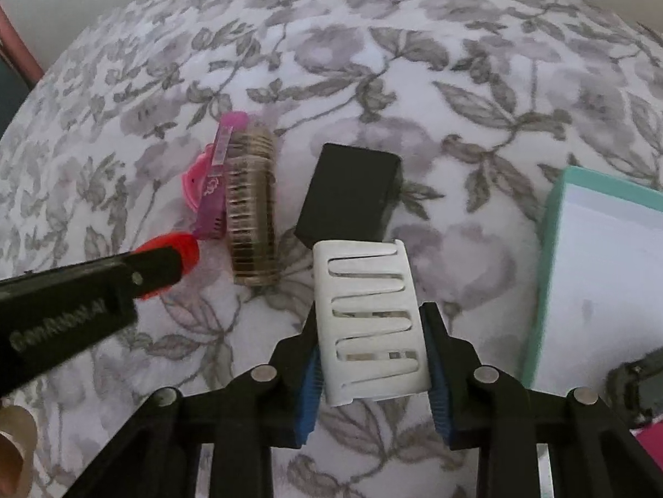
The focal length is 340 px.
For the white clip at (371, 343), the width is 2.9 cm.
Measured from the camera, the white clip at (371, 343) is 8.8 cm away.
